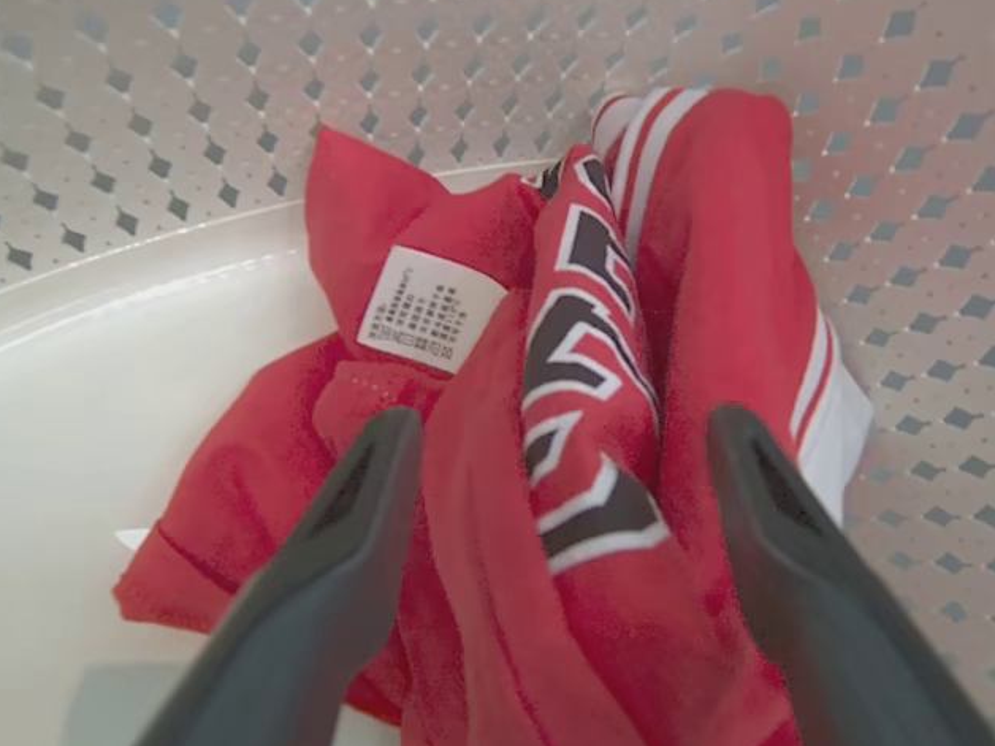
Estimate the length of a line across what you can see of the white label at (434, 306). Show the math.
Actual size ≈ 2.5 cm
Endpoints: (416, 362), (449, 261)
Size in the image = √((449 - 416)² + (362 - 261)²) = 106 px
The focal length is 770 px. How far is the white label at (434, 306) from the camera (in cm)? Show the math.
Depth = focal length · actual size / size in the image = 770 · 2.5 / 106 = 18.2 cm
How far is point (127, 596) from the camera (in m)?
0.19
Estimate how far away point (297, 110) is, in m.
0.18
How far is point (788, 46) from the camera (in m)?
0.18
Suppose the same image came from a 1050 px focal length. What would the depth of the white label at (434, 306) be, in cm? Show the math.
Depth = focal length · actual size / size in the image = 1050 · 2.5 / 106 = 24.8 cm
